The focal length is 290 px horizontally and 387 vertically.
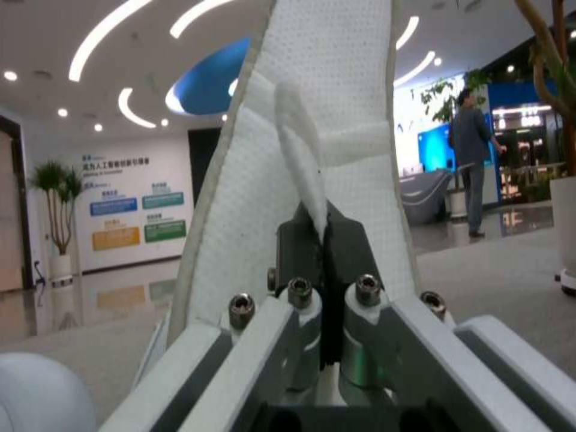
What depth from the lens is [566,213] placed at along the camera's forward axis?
1.39 m
